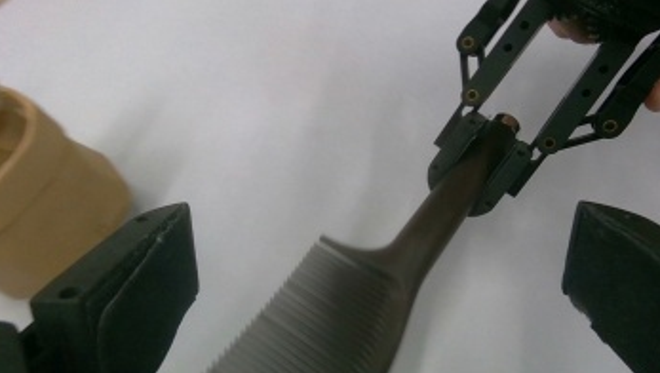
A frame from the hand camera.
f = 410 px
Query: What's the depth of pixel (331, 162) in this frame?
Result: That's 0.251 m.
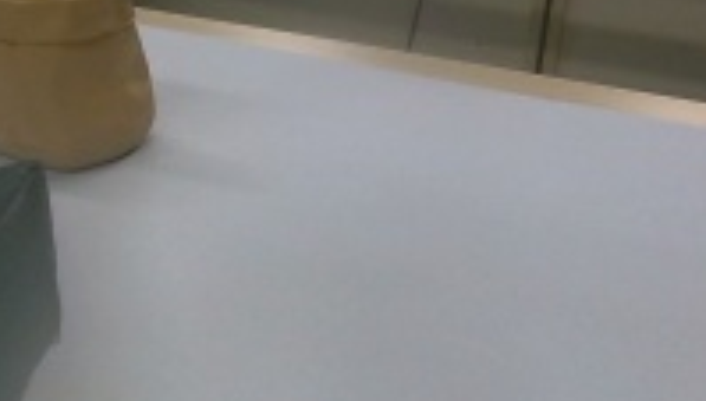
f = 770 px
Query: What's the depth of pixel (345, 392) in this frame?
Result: That's 0.232 m.
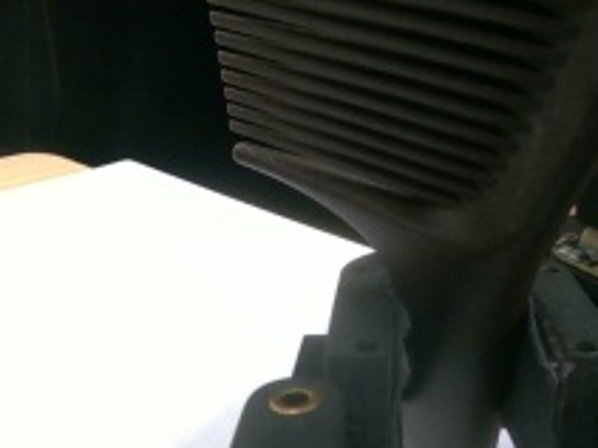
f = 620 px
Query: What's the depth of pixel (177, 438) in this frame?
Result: That's 0.280 m.
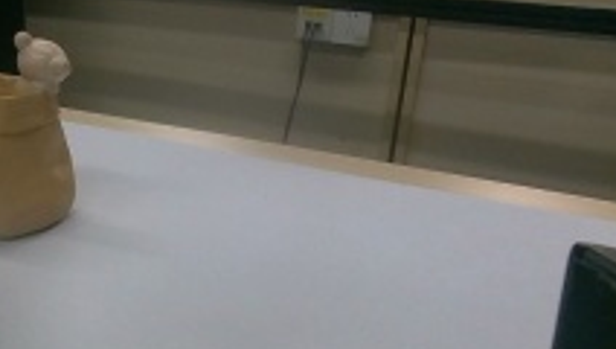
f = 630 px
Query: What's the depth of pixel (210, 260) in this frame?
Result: That's 0.328 m.
